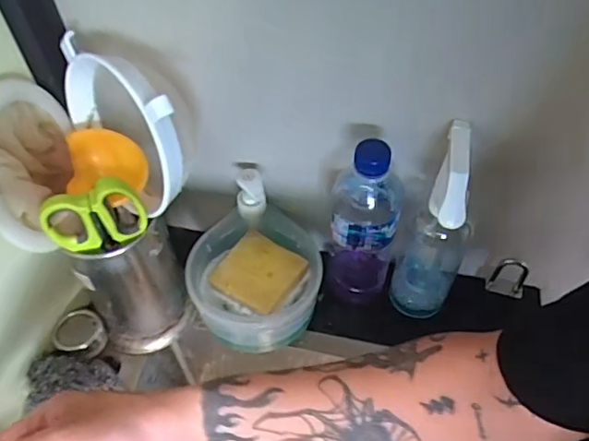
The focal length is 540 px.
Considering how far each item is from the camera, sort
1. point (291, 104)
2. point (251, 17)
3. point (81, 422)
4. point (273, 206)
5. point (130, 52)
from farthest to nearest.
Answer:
point (273, 206)
point (291, 104)
point (130, 52)
point (251, 17)
point (81, 422)

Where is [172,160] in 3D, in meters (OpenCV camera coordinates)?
(-0.097, -0.047, 0.429)

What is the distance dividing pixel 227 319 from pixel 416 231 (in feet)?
0.668

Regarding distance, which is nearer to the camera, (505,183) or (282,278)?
(505,183)

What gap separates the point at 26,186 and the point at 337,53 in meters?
0.265

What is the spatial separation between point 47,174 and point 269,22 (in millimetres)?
219

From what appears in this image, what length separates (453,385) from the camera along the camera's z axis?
37.8 cm

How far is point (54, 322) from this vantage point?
22.08 inches

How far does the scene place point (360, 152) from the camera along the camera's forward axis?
467mm

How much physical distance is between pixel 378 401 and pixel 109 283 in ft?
0.909

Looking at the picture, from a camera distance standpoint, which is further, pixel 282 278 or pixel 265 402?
pixel 282 278

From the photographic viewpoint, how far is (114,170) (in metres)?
0.504

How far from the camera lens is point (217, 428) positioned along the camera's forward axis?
38.2 cm

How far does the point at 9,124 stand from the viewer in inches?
16.53

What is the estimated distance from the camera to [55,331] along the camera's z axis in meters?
0.566

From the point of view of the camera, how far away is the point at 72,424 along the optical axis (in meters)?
0.362

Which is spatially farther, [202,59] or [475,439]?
[202,59]

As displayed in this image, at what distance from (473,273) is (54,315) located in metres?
0.474

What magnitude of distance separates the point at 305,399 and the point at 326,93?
0.268 metres

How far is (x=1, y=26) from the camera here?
42.4 cm

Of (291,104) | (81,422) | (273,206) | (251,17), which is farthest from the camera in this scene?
(273,206)

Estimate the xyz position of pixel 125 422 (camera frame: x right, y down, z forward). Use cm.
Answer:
(-11.4, 13.6, 36.2)

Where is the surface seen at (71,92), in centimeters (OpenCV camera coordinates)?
(-19.9, -11.4, 48.1)
